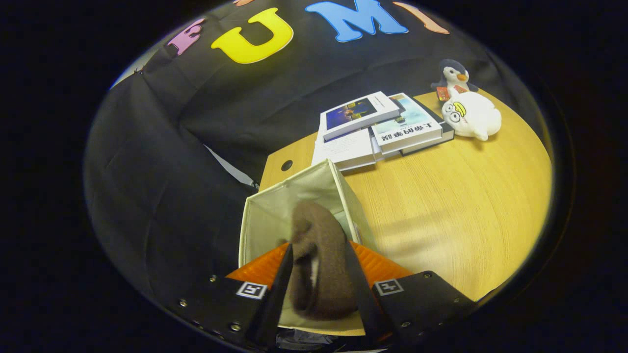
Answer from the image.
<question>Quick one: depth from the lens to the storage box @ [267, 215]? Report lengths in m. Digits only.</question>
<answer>0.315</answer>
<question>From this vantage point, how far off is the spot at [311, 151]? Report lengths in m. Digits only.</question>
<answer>0.596</answer>
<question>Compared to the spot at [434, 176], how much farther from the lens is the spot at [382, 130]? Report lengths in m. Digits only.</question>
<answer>0.068</answer>
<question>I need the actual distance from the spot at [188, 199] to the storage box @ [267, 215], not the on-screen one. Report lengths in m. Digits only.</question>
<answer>0.568</answer>
